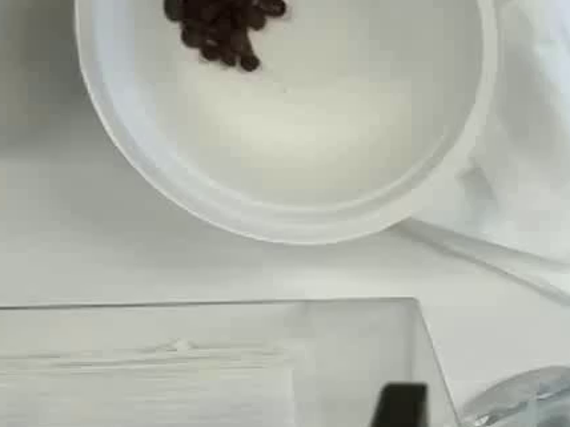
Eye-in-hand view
What is the distance between the camera and point x=569, y=242 (millimetres)? Leave out the unit.
459
Camera-to-point x=305, y=88 range (millimetres)? Leave out the unit.
439
Depth of point x=3, y=165 from the viewer (millimetres)? Leave out the unit.
452
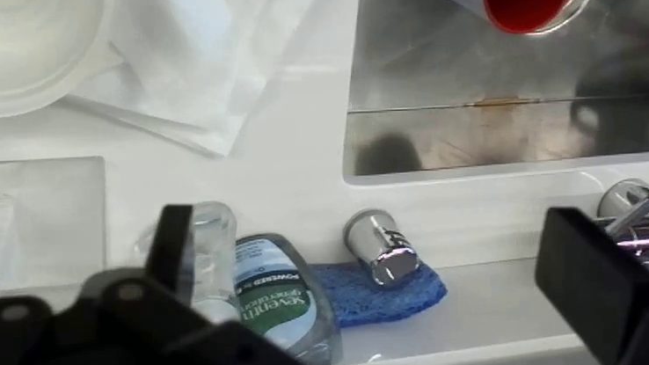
What is the distance between the camera and point x=139, y=169 (millimetres)? Leave out the unit.
462
Camera-to-point x=59, y=32 range (millimetres)? Leave out the unit.
379
Depth of point x=276, y=28 from the viewer (millimetres)? Leave out the unit.
441
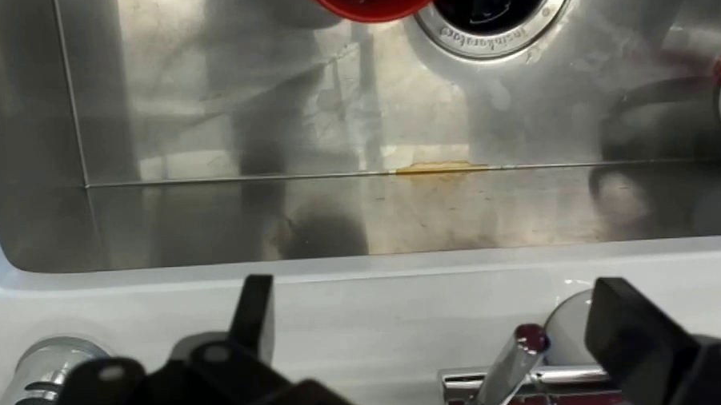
What is the distance between the camera and point x=442, y=241 (millimetres)? Leave out the unit.
315
Camera-to-point x=170, y=344 range (millimetres)? Leave out the unit.
263
Depth of point x=606, y=319 from the viewer (millimetres)? Leave out the unit.
153
